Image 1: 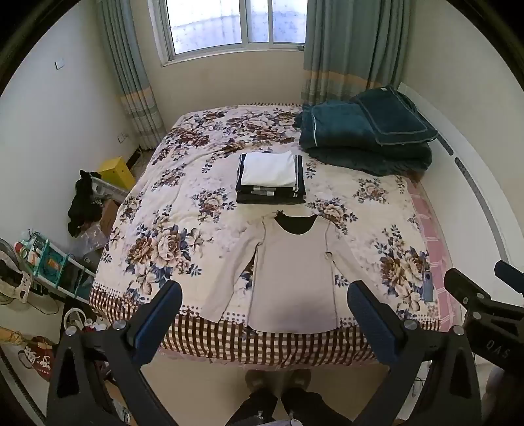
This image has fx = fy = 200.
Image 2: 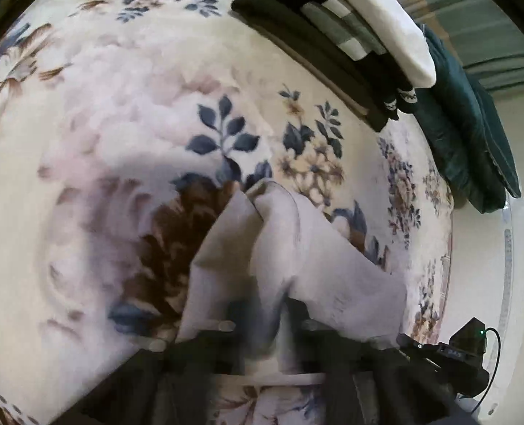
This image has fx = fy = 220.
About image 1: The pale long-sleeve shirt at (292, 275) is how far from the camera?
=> 26.7 in
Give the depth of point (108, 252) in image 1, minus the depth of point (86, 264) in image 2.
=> 24.8 in
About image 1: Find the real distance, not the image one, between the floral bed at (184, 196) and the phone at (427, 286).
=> 46.8 in
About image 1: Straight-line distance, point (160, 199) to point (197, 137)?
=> 20.5 in
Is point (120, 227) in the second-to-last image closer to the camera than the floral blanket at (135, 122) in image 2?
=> no
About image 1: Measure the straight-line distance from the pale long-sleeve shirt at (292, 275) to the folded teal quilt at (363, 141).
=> 29.2 in
